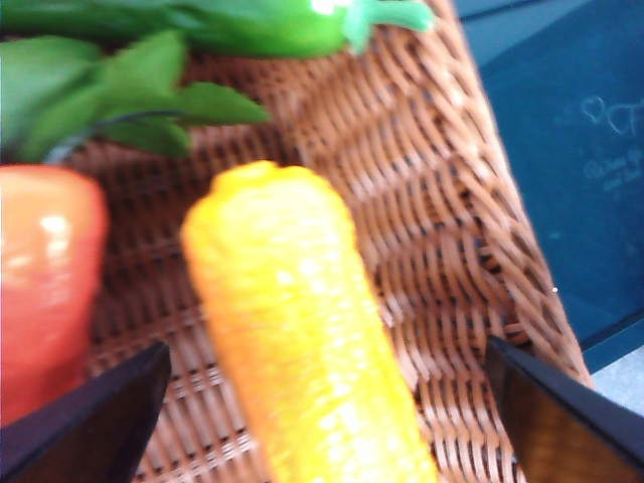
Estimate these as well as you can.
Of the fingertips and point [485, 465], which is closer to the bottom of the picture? point [485, 465]
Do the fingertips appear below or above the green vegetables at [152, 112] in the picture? below
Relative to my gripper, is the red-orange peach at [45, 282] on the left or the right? left
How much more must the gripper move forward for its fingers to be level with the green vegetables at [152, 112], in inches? 1.1 inches
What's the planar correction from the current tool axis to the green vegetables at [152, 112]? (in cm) left 5.0 centimetres and up 6.0 centimetres
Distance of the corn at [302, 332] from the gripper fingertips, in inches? 0.6 inches
